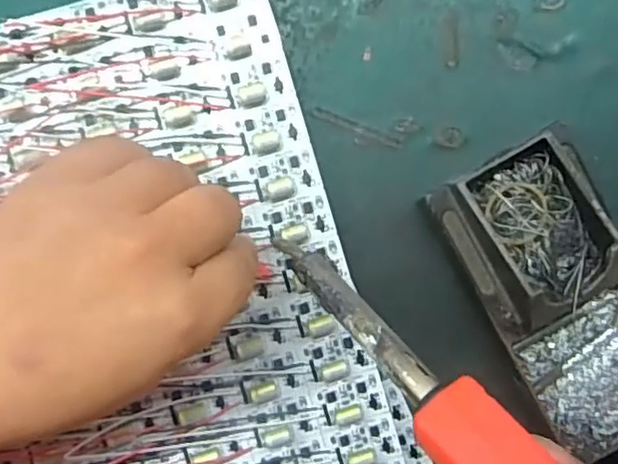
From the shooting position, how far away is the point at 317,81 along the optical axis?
0.322 metres

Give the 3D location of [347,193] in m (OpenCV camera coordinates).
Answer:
(0.020, -0.019, 0.323)

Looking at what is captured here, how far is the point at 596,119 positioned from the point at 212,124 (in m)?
0.193

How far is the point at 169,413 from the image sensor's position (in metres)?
0.299

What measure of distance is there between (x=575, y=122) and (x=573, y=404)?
0.470ft

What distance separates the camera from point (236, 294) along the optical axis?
234 mm

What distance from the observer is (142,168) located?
0.235 metres

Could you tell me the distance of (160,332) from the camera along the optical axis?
20.7 cm

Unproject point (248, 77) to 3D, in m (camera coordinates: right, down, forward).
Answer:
(-0.027, -0.071, 0.302)

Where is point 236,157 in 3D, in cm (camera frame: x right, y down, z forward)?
(-3.3, -3.4, 30.1)

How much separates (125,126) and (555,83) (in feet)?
0.697

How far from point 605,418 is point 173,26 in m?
0.286

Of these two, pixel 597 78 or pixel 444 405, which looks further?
pixel 597 78

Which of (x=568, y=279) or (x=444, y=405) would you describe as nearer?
(x=444, y=405)

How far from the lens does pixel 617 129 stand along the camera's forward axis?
0.322 meters

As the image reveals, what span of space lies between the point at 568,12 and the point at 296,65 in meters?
0.139

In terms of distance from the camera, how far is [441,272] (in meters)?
0.323

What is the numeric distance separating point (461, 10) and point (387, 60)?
44mm

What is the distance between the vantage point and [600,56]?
1.058 ft

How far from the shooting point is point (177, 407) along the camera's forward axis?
298mm

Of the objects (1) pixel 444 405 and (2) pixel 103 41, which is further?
(2) pixel 103 41
